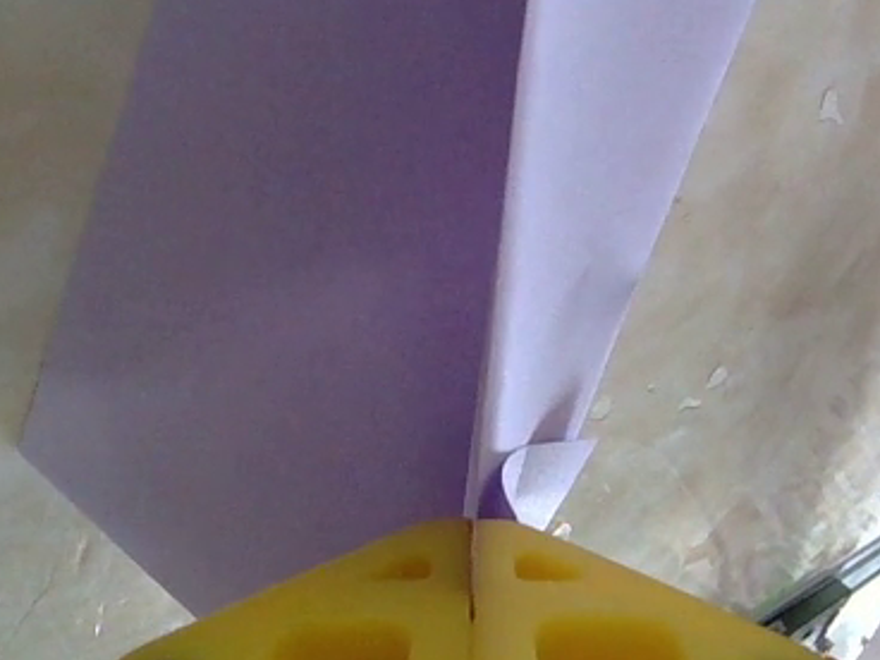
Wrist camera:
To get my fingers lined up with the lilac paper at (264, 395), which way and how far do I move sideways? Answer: 2.6cm to the left
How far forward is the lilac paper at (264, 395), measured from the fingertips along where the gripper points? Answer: ~2.6cm
